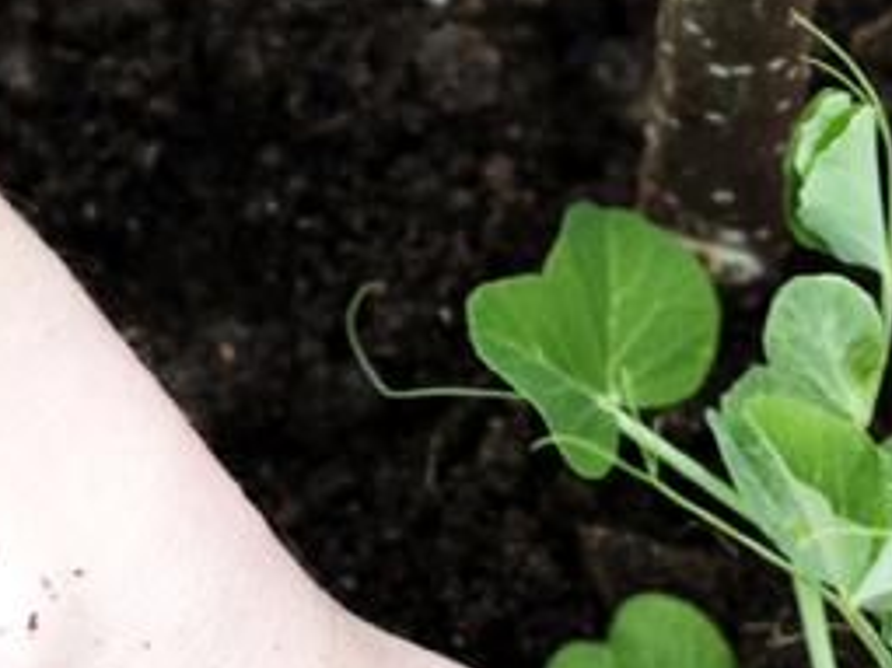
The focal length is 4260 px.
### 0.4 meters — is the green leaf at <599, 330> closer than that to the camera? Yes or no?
No.

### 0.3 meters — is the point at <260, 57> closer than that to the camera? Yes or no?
No.

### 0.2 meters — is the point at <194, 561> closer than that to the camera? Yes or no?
No.

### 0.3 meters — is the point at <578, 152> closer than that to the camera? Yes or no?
No.

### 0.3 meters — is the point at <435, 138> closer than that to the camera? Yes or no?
No.

